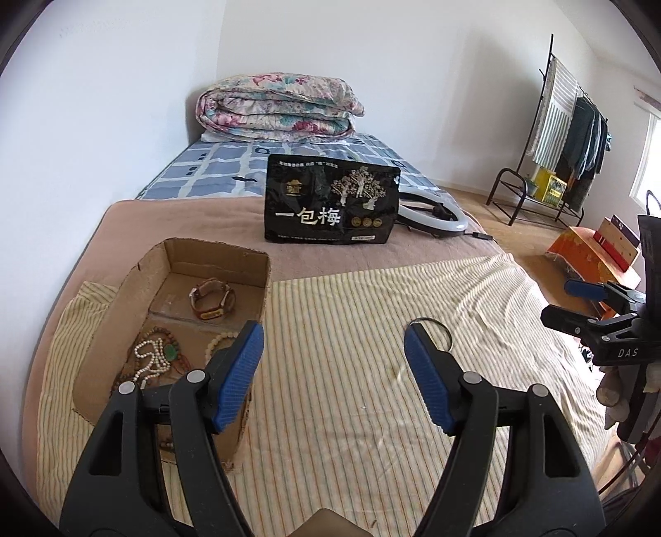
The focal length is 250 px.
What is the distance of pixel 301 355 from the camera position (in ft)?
0.908

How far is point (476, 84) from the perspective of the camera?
1.344m

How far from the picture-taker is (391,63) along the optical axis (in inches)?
48.52

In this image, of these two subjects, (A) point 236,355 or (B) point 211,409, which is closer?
(B) point 211,409

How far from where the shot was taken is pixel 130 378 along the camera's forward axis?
19.2 cm

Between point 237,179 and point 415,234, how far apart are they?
48.2cm

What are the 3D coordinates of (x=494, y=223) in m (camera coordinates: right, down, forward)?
(1.177, -0.267, 1.560)

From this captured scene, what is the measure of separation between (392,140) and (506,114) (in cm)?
112.3

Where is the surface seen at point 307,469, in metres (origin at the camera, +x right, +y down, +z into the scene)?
(-0.023, 0.196, 0.177)

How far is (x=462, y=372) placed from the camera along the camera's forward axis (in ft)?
0.246

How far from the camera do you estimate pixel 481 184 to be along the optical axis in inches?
76.37

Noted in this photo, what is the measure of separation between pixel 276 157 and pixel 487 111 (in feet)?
6.609

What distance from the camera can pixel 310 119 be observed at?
101.3 centimetres

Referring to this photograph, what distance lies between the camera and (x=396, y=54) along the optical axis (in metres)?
1.191

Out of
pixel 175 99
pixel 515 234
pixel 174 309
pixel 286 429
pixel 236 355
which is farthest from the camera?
pixel 515 234

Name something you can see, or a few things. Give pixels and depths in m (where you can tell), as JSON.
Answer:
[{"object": "bangle", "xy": [434, 331]}, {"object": "watch", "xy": [212, 298], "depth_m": 0.306}, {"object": "pearl necklace", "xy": [155, 359]}, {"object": "cardboard box", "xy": [265, 281]}, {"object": "clothes rack", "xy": [566, 145]}]

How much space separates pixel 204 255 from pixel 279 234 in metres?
0.148

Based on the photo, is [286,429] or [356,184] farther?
[356,184]
